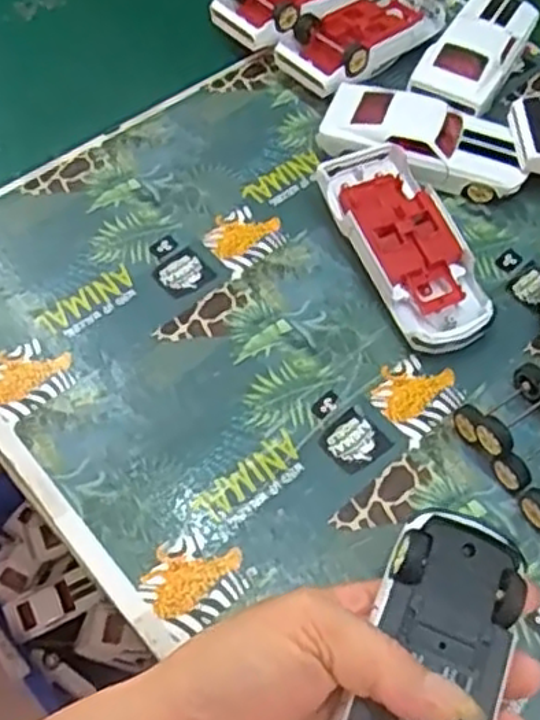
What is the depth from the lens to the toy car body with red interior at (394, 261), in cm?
45.6
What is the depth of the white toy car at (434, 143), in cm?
50.0
